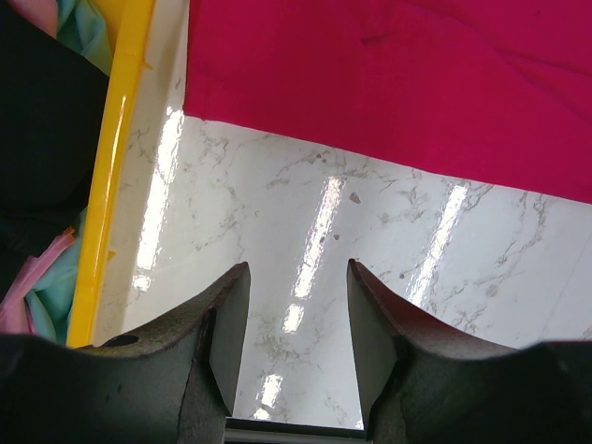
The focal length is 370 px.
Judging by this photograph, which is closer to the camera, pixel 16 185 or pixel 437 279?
pixel 16 185

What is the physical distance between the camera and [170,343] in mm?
70

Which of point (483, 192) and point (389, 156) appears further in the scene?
point (483, 192)

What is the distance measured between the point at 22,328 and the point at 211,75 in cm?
19.5

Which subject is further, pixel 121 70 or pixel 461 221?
pixel 461 221

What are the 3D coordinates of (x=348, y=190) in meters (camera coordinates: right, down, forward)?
(0.040, -0.024, 0.280)

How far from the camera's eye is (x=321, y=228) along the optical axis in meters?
0.285

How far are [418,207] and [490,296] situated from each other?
12.1 cm

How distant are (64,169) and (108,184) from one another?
24 mm

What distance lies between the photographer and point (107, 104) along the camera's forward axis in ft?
0.588

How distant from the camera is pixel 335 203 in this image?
11.09 inches

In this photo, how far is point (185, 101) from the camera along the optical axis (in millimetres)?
237

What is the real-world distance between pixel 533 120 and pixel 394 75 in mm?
127

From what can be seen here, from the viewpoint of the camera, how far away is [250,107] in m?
0.247

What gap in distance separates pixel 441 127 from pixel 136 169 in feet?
0.735

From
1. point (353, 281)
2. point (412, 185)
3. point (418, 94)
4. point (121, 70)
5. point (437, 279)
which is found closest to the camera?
point (353, 281)

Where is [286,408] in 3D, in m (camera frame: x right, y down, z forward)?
(-0.008, 0.170, 0.330)

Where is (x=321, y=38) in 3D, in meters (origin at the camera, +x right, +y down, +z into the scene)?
(0.017, -0.122, 0.243)

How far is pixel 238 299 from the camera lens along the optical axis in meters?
0.121

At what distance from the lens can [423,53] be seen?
0.849ft

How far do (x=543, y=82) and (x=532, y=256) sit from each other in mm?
151

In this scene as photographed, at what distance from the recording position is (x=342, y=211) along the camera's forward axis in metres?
0.285

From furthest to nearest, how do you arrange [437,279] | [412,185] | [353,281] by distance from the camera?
[437,279], [412,185], [353,281]
